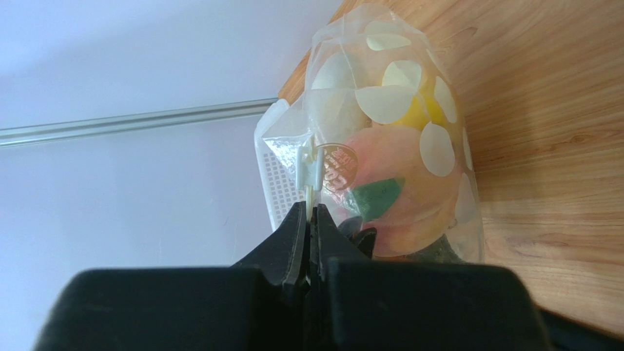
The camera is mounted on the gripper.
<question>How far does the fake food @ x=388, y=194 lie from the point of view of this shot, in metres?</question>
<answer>around 0.165m</answer>
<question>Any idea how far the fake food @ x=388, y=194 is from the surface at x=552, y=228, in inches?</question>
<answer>around 6.8in</answer>
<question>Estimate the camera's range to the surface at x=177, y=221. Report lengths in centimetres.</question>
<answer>around 75.6cm</answer>
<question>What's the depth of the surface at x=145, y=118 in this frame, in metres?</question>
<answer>around 0.744m</answer>
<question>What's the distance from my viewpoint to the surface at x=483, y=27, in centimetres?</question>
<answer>around 26.5cm</answer>
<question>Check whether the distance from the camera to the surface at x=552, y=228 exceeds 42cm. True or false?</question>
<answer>false</answer>
